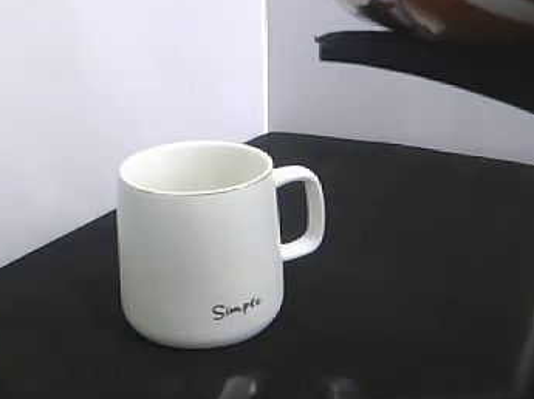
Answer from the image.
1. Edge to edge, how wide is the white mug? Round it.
about 12 centimetres
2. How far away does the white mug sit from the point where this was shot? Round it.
about 38 centimetres
